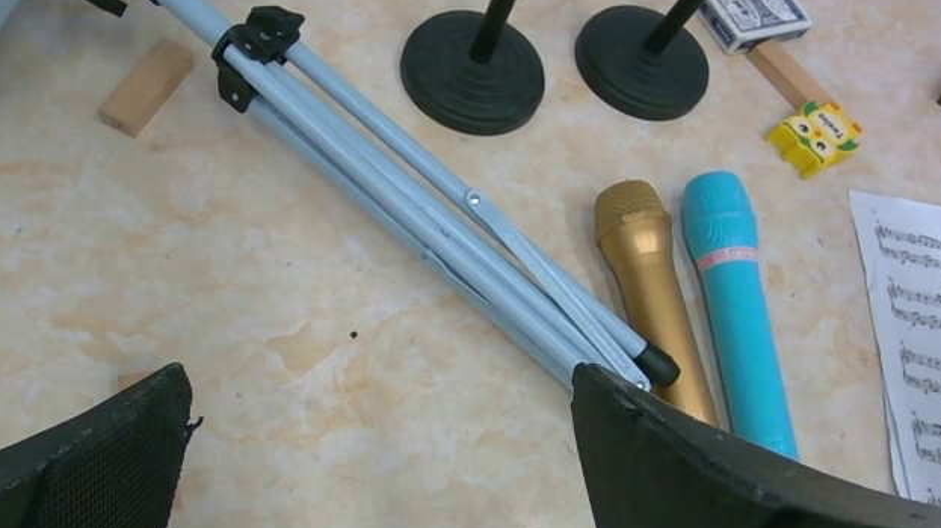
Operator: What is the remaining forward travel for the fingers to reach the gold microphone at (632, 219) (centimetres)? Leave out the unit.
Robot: 22.9
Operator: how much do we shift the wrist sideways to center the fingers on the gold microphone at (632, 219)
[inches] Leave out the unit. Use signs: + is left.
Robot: -6.4
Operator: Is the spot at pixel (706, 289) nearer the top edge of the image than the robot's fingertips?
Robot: yes
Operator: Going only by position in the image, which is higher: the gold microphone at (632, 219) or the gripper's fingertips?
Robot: the gold microphone at (632, 219)
